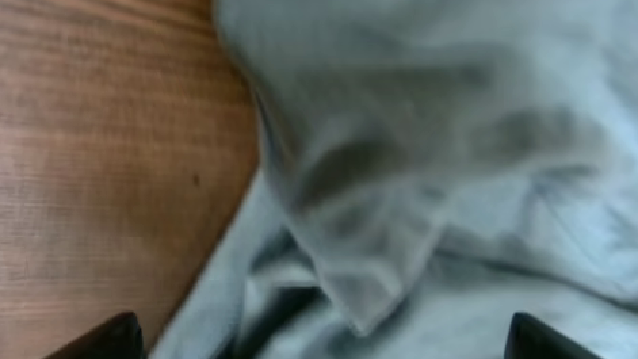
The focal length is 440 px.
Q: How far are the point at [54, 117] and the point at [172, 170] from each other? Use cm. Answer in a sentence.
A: I'd say 2.6 centimetres.
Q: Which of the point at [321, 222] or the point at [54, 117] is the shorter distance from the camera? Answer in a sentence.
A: I'd say the point at [54, 117].
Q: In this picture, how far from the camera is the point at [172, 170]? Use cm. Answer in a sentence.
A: It's roughly 10.3 centimetres from the lens.
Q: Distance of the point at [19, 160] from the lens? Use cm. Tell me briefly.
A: 9.1 centimetres, roughly.
